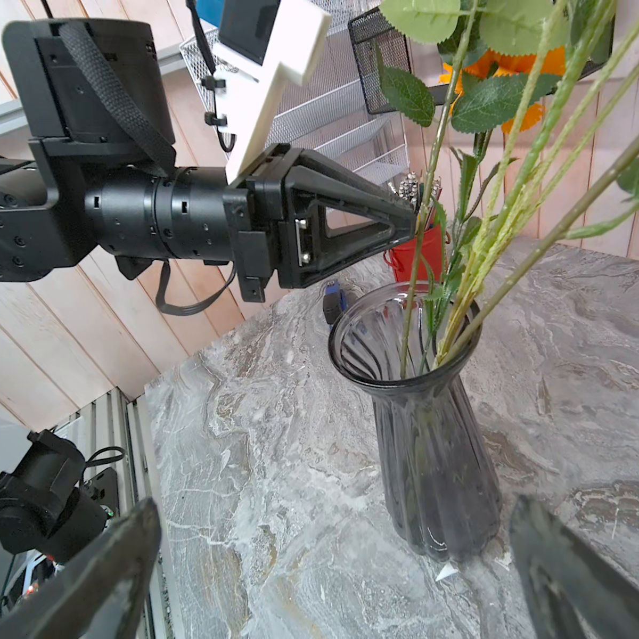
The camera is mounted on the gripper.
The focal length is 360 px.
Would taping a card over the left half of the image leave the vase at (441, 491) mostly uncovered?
Yes
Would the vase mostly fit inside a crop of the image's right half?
Yes
